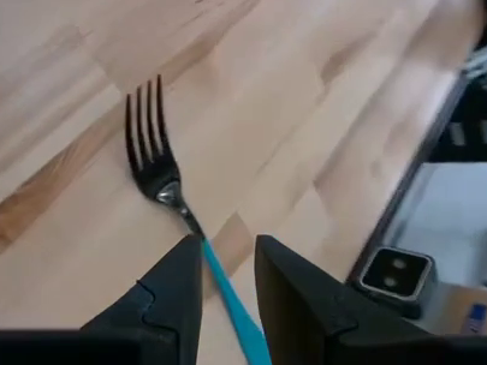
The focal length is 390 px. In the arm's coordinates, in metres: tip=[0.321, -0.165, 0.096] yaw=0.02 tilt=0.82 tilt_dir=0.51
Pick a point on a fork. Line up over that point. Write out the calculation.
Fork: pixel (170, 197)
Going straight down, the gripper lands at: (82, 230)
Error right in the image ≈ 0.045 m
Error up in the image ≈ 0.014 m
Image right, in the arm's axes = (cos(yaw), sin(yaw)) = (cos(0.02), sin(0.02)) = (1.000, 0.020)
Image up, in the arm's axes = (-sin(yaw), cos(yaw)) = (-0.020, 1.000)
Move = error right * image right + error up * image up = 0.045 * (1.000, 0.020) + 0.014 * (-0.020, 1.000) = (0.045, 0.015) m
Goal = tip + move = (0.321, -0.165) + (0.045, 0.015) = (0.366, -0.150) m
Length of the move = sqrt(0.045^2 + 0.015^2) = 0.047 m
Lined up before the move (within 0.02 m)? 0.047 >= 0.02, so no
